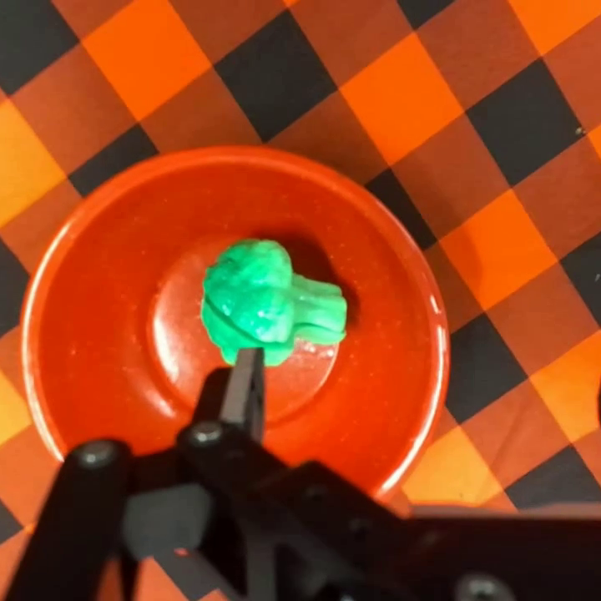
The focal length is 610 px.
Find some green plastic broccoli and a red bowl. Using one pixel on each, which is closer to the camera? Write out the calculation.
Green plastic broccoli: pixel (270, 307), depth ≈ 23.0 cm
Red bowl: pixel (118, 353), depth ≈ 27.1 cm
Depths: 23.0 < 27.1
Answer: green plastic broccoli
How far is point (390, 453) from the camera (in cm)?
24.9
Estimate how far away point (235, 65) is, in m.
0.263
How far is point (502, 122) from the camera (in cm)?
27.1
